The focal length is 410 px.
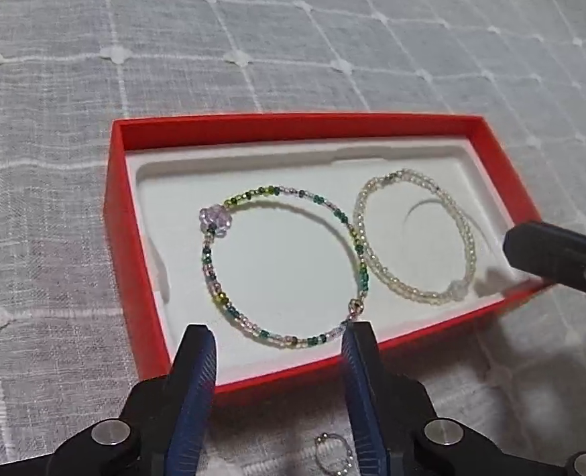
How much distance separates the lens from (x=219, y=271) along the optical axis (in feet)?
0.526

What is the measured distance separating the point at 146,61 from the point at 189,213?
127 mm

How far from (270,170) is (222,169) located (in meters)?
0.019

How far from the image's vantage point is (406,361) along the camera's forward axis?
0.212 m

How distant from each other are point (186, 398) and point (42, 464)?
1.18 inches

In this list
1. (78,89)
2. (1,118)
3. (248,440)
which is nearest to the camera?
(248,440)

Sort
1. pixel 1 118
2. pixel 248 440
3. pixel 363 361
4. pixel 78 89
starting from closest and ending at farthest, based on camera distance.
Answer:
pixel 363 361, pixel 248 440, pixel 1 118, pixel 78 89

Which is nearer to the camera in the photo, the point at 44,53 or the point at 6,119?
the point at 6,119

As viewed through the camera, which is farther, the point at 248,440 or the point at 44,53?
the point at 44,53

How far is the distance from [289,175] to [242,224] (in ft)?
0.101

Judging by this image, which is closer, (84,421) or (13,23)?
(84,421)

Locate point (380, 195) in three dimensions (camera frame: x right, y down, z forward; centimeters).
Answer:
(3.7, -1.8, 20.4)

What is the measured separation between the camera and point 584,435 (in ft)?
0.731

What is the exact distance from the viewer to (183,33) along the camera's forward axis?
26.9cm

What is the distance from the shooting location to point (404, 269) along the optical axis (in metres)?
0.193

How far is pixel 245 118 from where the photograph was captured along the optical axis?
17.5cm

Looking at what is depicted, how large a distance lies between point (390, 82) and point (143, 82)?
0.167m

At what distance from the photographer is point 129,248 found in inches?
5.81

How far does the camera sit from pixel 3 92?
20.5cm

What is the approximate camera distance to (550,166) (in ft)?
1.092

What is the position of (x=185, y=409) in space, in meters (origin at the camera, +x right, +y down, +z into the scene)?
(-0.019, 0.031, 0.084)

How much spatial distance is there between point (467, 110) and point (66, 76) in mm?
268

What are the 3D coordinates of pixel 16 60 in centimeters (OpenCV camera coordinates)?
(-14.6, -9.1, 21.7)
